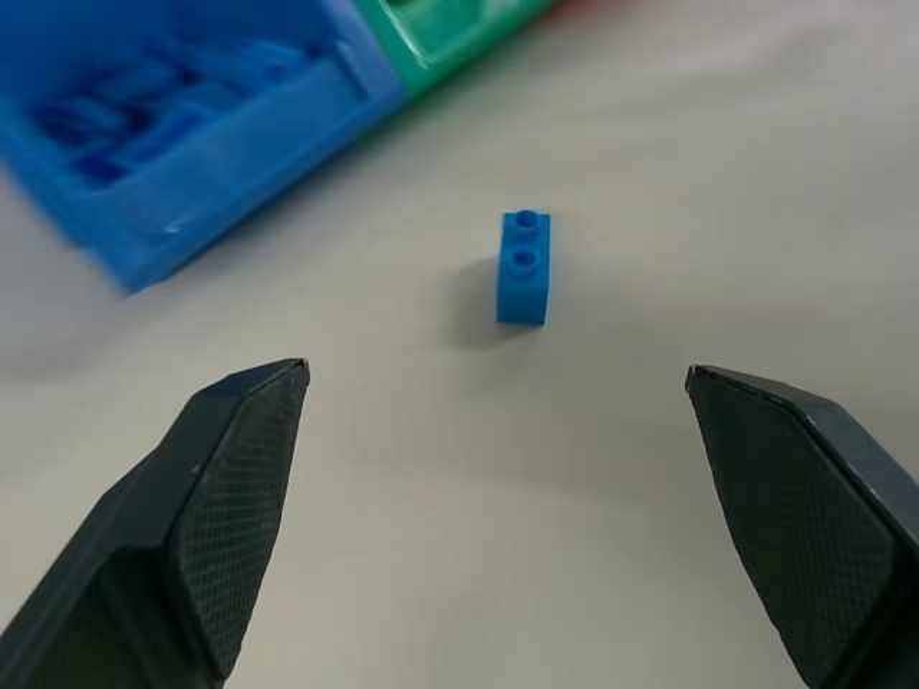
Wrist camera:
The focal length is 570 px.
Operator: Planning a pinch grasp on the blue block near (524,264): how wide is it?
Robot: 1.6 cm.
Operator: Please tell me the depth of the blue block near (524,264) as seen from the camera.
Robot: 18.3 cm.
